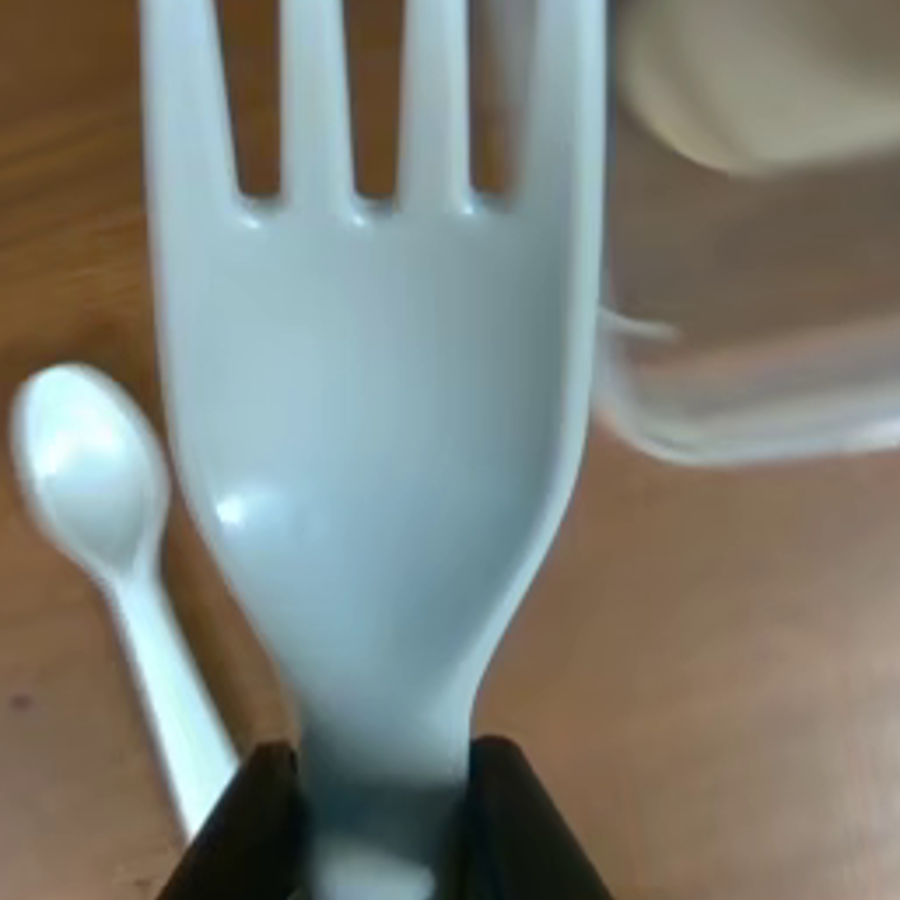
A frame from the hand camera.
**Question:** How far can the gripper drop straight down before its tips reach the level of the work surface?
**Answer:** The tips are 20.8 centimeters up.

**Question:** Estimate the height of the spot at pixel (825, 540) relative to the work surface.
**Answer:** It's 0.0 centimeters up.

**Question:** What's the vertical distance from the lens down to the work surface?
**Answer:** It's 30.3 centimeters up.

